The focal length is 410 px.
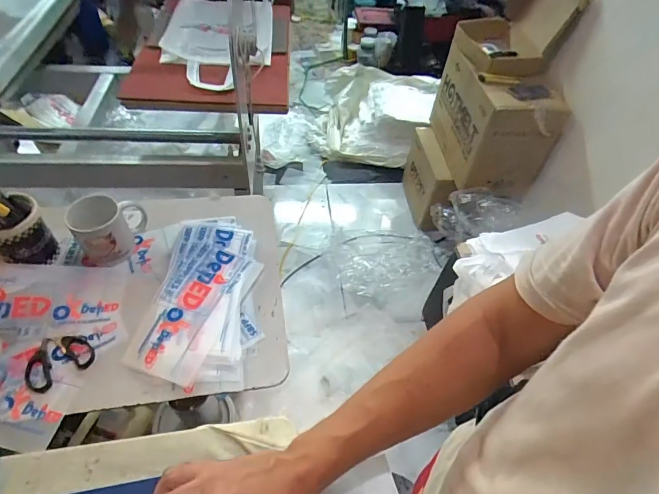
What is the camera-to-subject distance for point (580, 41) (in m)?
1.203

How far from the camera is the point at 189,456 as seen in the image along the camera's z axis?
0.520 m

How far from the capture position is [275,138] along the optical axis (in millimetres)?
2085

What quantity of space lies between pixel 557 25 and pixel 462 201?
0.784 metres

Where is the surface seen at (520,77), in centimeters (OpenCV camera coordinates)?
(61.5, -54.7, 130.7)

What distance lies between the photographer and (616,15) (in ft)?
3.693

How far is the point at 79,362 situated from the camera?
0.580m

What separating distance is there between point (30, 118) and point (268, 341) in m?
1.391

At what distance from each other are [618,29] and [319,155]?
1224mm

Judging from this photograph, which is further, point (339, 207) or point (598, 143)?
point (339, 207)

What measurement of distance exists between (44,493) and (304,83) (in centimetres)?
252.3

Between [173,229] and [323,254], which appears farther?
[323,254]

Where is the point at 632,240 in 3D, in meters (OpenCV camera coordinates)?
(0.201, -0.004, 0.268)

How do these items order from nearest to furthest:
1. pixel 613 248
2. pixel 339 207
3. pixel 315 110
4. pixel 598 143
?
1. pixel 613 248
2. pixel 598 143
3. pixel 339 207
4. pixel 315 110

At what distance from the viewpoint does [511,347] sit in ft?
1.193

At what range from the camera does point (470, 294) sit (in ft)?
3.262

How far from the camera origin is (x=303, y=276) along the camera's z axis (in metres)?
1.563

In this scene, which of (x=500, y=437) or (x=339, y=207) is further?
(x=339, y=207)

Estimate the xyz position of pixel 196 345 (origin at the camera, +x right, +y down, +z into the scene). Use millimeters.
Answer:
(-197, 145, 601)

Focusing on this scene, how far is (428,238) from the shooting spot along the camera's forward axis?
5.231 ft

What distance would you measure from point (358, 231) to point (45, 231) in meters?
1.167

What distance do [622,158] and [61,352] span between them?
1.684 metres

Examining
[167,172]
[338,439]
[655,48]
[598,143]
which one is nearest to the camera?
[338,439]
